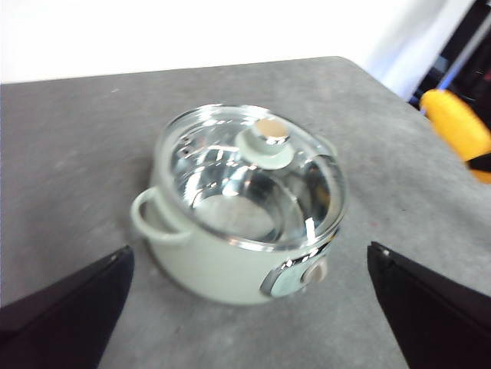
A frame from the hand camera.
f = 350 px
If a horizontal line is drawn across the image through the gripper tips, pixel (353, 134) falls above it.
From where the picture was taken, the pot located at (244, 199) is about 558 millimeters away.
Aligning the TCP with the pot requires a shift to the left.
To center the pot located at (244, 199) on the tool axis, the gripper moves 11 millimeters to the left and 145 millimeters down.
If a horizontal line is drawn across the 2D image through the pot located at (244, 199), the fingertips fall below it.
